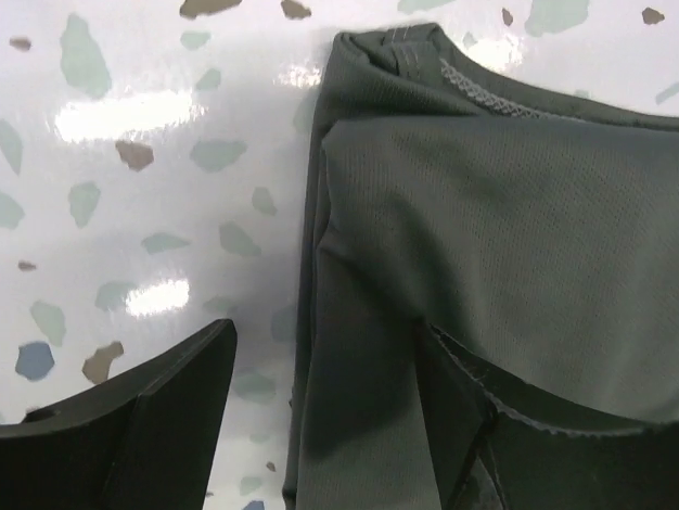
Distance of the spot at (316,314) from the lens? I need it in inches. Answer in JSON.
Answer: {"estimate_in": 5.5}
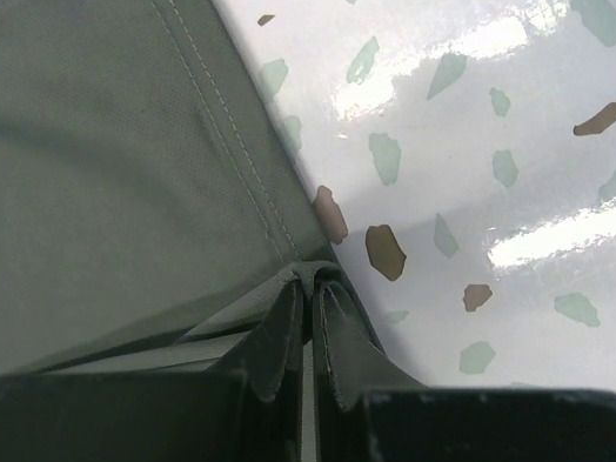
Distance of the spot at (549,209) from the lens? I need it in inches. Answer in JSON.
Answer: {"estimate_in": 5.6}
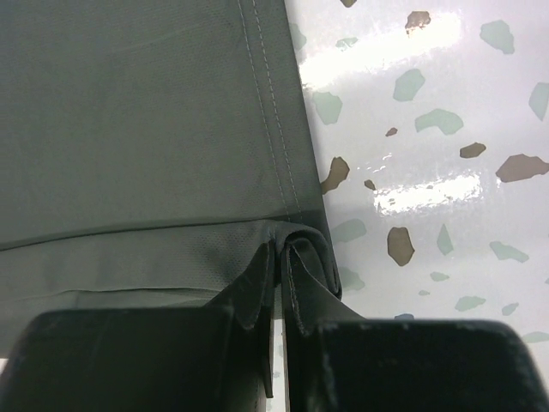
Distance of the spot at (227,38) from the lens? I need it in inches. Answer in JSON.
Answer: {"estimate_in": 5.8}
